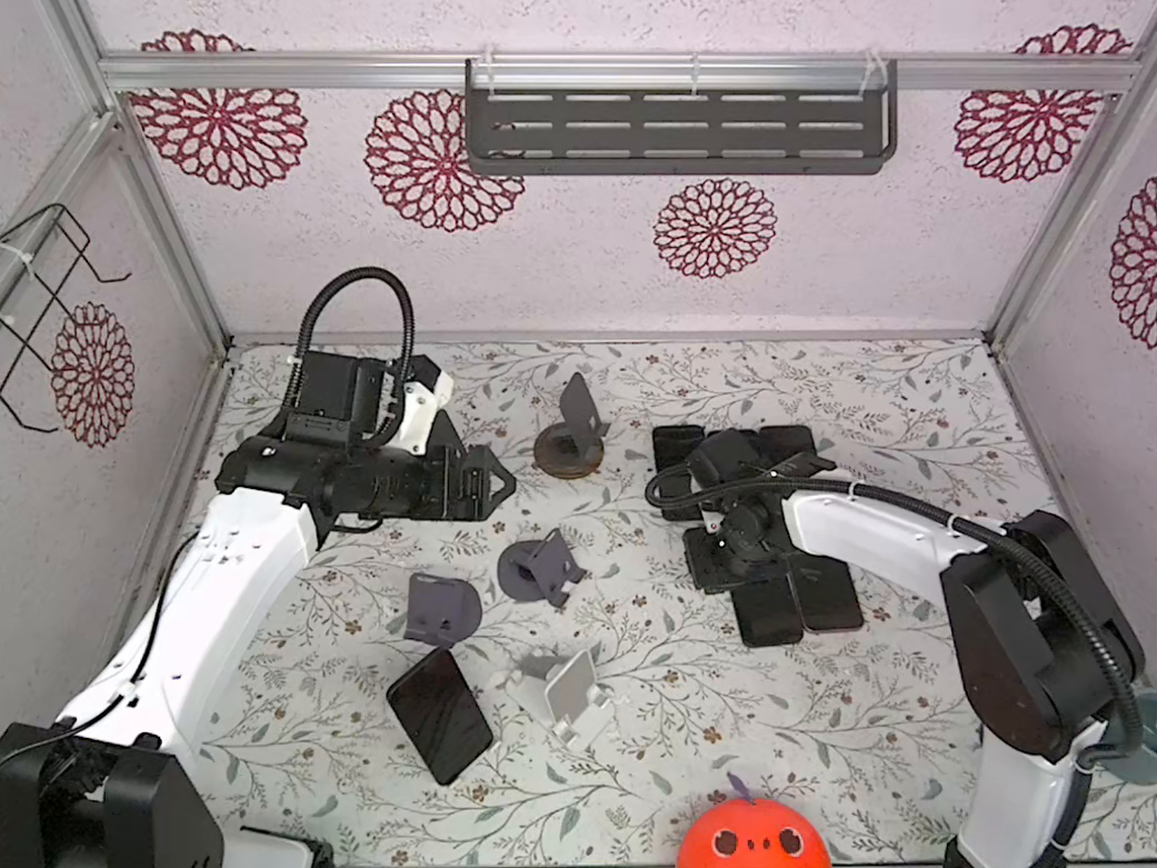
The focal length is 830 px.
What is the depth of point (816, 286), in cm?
123.1
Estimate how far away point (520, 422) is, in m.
1.145
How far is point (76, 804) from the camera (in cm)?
45.7
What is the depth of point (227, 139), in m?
1.033
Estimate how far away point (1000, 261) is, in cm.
118.7
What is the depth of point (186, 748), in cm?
44.1
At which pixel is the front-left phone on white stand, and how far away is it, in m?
(438, 712), 1.041 m
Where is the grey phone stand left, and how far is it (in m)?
(444, 612), 0.906 m
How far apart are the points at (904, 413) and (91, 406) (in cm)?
104.5
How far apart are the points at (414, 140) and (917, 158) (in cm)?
64.4
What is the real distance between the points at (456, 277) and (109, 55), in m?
0.491
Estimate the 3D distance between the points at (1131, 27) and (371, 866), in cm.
120.5
